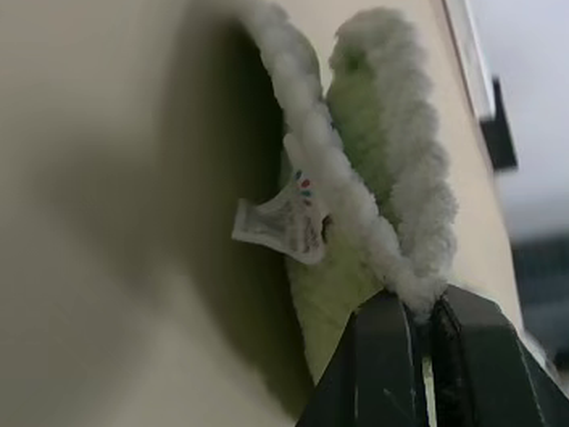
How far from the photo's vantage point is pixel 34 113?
0.09 metres

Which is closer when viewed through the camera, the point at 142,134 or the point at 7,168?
the point at 7,168

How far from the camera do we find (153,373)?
0.10m

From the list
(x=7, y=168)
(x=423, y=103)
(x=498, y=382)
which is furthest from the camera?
(x=423, y=103)

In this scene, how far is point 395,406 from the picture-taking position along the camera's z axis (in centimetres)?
6.5

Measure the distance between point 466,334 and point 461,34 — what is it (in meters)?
0.72

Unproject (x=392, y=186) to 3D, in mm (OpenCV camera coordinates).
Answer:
(18, -5, 107)

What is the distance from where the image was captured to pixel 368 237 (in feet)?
0.32

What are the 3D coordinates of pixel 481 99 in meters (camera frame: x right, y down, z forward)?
(0.245, -0.143, 0.775)

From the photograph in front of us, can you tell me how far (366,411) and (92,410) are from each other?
1.70 inches

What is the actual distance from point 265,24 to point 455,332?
8.6 cm

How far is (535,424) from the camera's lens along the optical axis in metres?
0.06

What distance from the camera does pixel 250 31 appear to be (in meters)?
0.14

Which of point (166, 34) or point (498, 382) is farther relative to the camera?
point (166, 34)

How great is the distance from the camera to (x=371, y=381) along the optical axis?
0.223 ft

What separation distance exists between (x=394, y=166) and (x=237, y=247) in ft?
0.13

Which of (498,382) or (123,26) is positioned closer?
(498,382)

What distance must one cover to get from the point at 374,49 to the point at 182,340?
0.214 ft

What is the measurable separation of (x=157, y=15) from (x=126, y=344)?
6.4cm

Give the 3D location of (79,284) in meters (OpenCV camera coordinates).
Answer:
(-0.029, 0.010, 0.092)

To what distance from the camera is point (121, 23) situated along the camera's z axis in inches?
4.47

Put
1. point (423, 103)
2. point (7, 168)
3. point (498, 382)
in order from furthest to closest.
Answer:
1. point (423, 103)
2. point (7, 168)
3. point (498, 382)

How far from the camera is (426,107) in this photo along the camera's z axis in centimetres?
11.1
